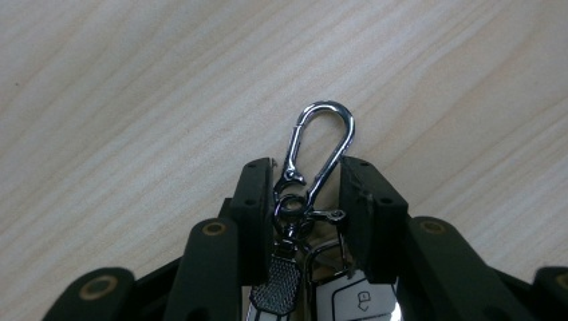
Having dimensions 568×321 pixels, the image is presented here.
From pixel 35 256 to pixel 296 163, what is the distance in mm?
113

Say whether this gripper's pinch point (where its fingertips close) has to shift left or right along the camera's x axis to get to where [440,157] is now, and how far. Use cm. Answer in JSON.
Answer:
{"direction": "right", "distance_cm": 5.2}

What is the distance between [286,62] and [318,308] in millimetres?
92

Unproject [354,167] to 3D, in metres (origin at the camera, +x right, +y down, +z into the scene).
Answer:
(0.021, 0.002, 0.086)

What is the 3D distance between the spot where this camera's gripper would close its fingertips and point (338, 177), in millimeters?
12

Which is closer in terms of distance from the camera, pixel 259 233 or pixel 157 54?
pixel 259 233

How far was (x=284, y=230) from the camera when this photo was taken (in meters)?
0.092

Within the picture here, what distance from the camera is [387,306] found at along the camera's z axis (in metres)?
0.083

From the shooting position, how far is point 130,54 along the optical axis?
12.1 cm

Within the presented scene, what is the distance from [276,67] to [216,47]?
0.026 m

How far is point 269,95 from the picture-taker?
118mm

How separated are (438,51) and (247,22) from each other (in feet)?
0.259

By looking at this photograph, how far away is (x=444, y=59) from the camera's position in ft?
0.383

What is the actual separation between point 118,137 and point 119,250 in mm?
46

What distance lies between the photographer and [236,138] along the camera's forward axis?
4.62 inches

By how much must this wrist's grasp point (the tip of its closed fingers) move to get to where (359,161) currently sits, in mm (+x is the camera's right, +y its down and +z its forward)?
(14, -7, -23)

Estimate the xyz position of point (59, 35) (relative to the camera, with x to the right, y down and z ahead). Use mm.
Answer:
(-95, -53, 122)

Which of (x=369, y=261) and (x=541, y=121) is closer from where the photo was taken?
(x=369, y=261)

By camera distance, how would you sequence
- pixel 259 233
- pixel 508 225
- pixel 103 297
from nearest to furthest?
pixel 103 297, pixel 259 233, pixel 508 225

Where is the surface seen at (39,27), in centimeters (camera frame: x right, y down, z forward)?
(-10.4, -5.7, 12.3)

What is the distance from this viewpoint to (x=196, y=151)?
0.386 ft

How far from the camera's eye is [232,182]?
0.116 m

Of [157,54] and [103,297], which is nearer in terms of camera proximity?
[103,297]

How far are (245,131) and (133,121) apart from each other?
0.154ft

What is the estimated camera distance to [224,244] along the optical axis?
62mm

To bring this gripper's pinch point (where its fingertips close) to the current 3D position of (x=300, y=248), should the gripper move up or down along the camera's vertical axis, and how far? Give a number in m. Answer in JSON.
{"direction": "down", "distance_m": 0.020}

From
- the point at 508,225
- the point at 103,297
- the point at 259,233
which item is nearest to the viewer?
the point at 103,297
